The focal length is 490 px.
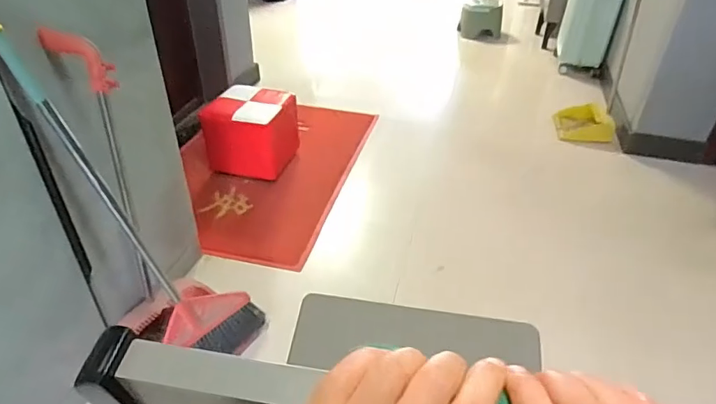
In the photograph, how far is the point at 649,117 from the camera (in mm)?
2059

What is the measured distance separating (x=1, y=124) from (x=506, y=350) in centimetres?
93.5

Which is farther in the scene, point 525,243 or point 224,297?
point 525,243

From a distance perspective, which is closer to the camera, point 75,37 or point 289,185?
point 75,37

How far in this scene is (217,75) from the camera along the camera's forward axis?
2352 mm

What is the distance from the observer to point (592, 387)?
217 millimetres

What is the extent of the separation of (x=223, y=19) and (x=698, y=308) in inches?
87.91

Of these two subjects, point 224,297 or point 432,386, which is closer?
point 432,386

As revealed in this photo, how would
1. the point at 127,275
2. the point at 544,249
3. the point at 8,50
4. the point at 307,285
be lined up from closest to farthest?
the point at 8,50, the point at 127,275, the point at 307,285, the point at 544,249

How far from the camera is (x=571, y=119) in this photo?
2296 mm

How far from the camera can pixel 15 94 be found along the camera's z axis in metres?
0.840

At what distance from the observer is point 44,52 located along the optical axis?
86.0 centimetres

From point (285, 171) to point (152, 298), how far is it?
815mm

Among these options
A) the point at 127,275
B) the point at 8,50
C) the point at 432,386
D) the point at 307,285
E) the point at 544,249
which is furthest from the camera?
the point at 544,249

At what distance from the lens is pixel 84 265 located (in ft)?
3.442

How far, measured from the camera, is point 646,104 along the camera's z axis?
6.727ft

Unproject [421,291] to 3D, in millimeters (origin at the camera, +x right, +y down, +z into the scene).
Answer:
(191, 269, 1474)

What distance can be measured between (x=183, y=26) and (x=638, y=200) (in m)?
1.956

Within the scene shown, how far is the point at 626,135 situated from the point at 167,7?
2.018m

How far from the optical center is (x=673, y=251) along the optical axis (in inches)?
68.14

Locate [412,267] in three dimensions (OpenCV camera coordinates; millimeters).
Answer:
(169, 203, 1534)

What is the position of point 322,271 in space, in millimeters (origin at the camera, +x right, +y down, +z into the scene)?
(-111, 218, 1544)

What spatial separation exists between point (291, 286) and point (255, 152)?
60.7 cm
